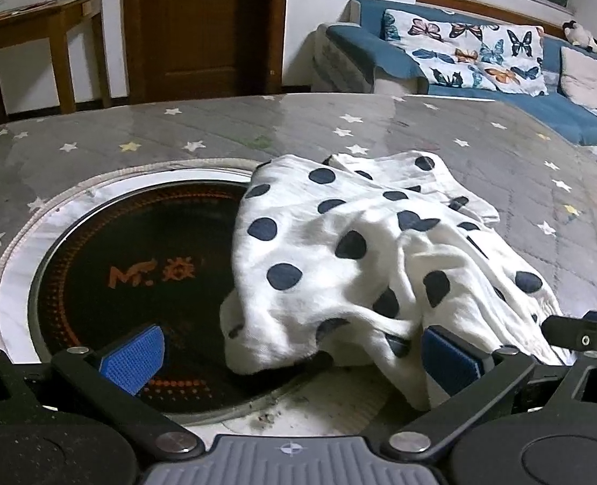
- I'm wondering how far point (475, 44) is from the round black hotplate located at (140, 278). Answer in a sentence.
- The direct distance between the round black hotplate located at (140, 278) and point (475, 44) works out to 89.9 inches.
- Which sits further from the lens, point (326, 44) or the wooden side table? Answer in a sentence.
- Between the wooden side table and point (326, 44), the more distant from the lens is point (326, 44).
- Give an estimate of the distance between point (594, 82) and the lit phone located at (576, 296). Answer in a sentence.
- I can't spot any lit phone.
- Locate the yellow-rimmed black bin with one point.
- I can't find the yellow-rimmed black bin in this picture.
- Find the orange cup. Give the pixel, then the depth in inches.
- I can't see the orange cup here.
